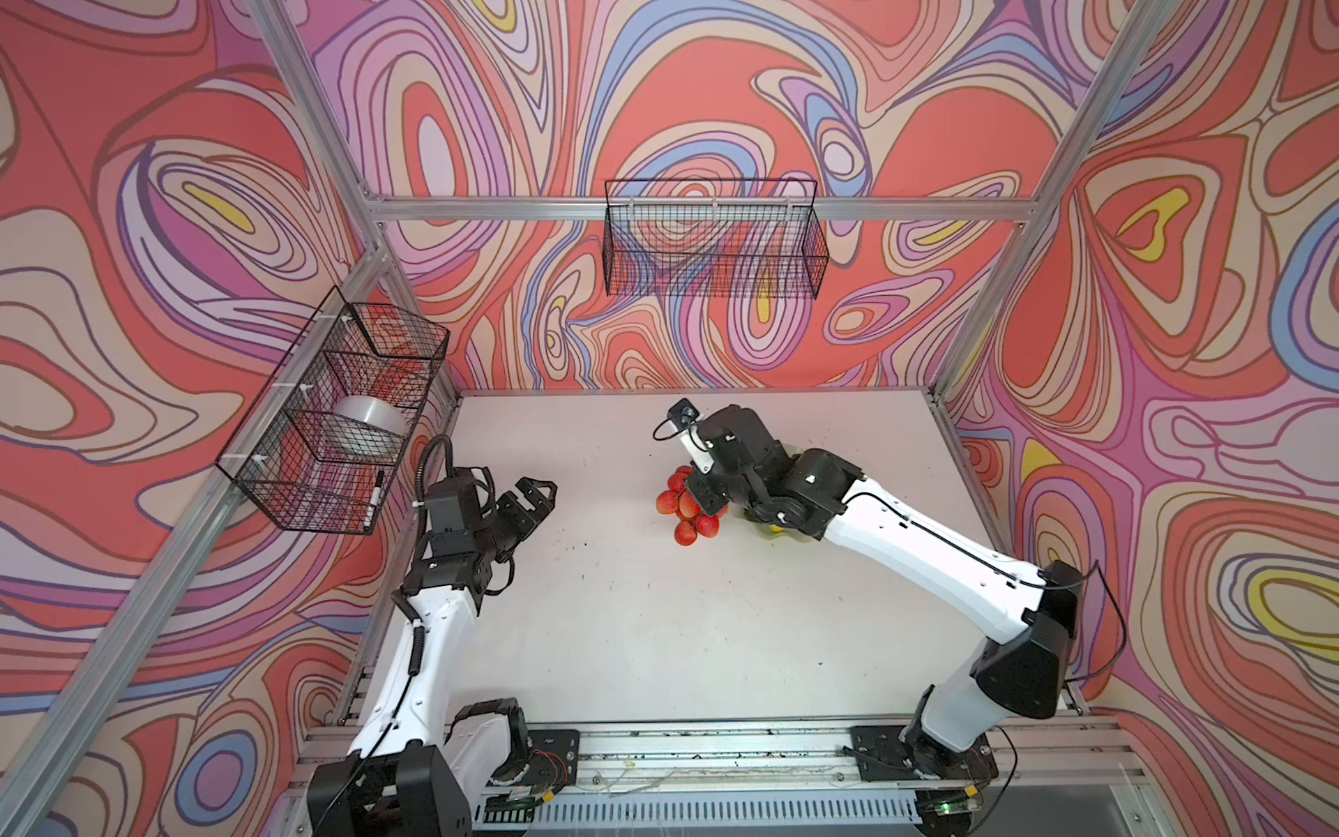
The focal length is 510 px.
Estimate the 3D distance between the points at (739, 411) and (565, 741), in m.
0.57
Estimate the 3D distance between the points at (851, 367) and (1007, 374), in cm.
32.4
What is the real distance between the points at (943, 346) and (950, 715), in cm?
87.5
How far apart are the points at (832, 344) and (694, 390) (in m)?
0.34
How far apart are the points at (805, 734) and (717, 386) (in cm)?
77.2
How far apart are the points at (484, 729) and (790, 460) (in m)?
0.48
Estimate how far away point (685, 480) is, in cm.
64.9
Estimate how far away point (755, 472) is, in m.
0.54
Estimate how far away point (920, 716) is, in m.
0.66
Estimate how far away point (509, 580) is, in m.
0.71
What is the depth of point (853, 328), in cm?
115.8
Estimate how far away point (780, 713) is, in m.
0.82
